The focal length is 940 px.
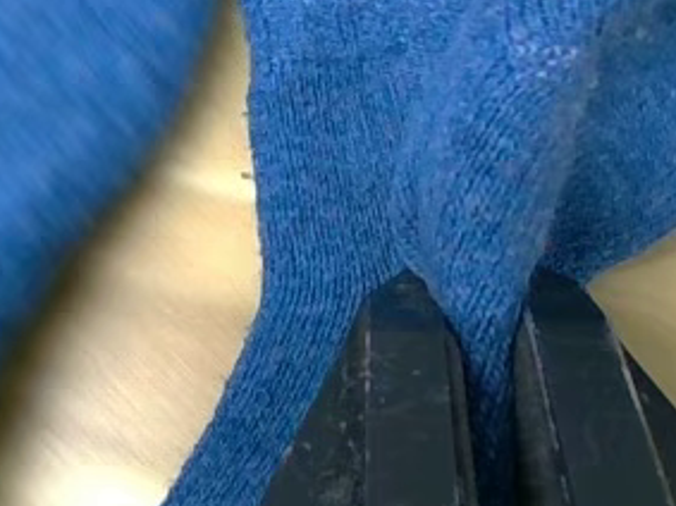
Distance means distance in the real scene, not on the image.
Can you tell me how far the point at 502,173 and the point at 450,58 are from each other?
1.5 cm

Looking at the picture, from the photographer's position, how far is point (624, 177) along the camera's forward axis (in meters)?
0.10

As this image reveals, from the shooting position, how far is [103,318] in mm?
112

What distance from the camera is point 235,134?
118 millimetres

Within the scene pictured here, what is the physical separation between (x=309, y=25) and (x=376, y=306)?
0.04 m

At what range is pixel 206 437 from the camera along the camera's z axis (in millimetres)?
96

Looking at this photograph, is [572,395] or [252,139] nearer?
[572,395]

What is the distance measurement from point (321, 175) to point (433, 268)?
21 mm

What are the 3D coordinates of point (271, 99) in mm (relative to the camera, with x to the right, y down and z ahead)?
(-8, -18, 107)

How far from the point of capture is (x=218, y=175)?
4.61 inches

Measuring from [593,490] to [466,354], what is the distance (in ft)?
0.07

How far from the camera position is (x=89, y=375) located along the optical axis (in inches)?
4.35

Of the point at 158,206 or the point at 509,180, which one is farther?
the point at 158,206

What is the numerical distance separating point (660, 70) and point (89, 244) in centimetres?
6.9

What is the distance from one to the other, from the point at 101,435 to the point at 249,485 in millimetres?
25

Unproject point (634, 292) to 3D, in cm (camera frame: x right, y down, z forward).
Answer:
(3.3, 0.4, 10.4)

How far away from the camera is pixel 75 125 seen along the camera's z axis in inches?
4.46

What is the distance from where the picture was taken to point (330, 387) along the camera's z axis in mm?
78

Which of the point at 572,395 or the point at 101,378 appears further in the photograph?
the point at 101,378

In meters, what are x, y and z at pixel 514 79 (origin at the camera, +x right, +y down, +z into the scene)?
(0.016, -0.016, 0.084)

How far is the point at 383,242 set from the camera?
10.0 centimetres
